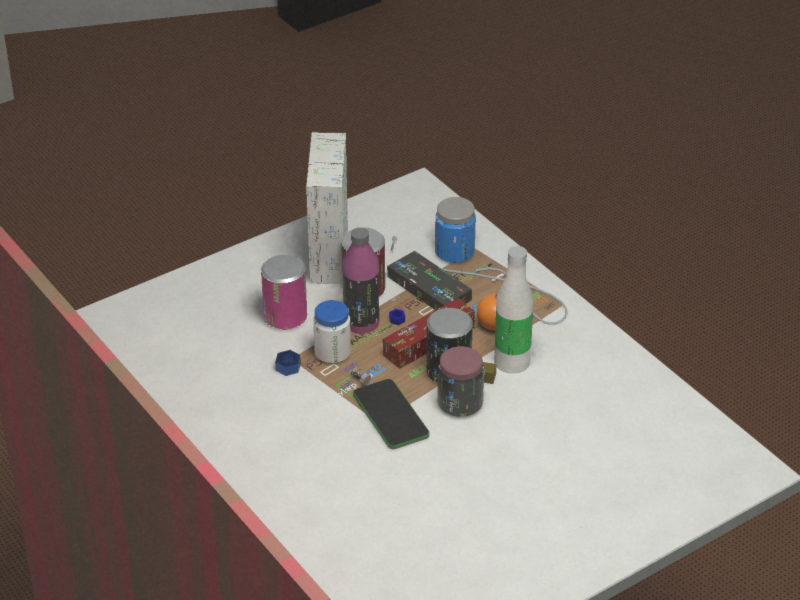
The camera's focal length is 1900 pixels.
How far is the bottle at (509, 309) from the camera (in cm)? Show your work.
True span ≈ 5.8 cm
Opposite edges: (496, 309), (532, 310)
Span in pixels = √((532 - 496)² + (310 - 309)²) = 36 px
Depth = focal length · true span / span in pixels = 1900 · 5.8 / 36 = 306.1 cm
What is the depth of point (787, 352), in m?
4.510
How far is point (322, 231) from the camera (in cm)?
323.4
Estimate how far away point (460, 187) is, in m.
5.022
